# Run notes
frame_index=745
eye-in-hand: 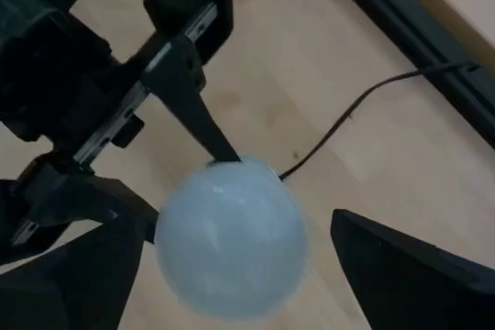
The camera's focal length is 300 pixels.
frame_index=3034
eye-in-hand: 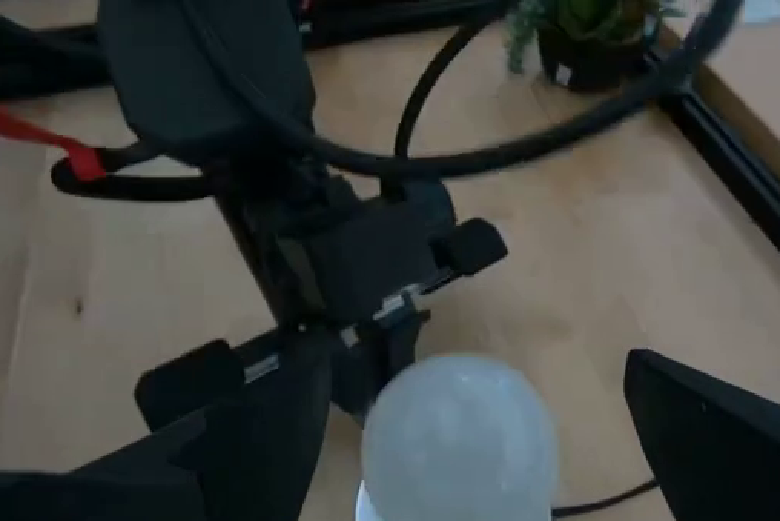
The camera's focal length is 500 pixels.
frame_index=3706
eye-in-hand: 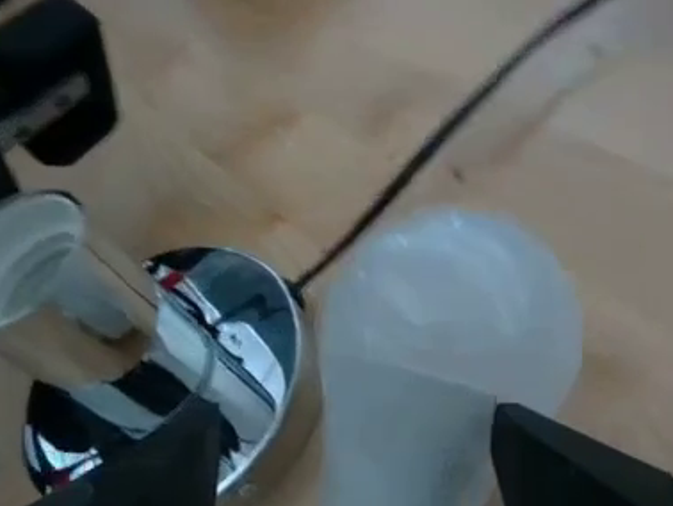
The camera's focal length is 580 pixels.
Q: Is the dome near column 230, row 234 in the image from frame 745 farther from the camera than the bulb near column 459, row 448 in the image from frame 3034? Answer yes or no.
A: No
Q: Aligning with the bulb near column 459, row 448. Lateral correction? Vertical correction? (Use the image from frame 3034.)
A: Left by 0.1 inches and down by 1.4 inches
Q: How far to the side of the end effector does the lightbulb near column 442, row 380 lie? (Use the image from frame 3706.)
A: Right by 0.8 inches
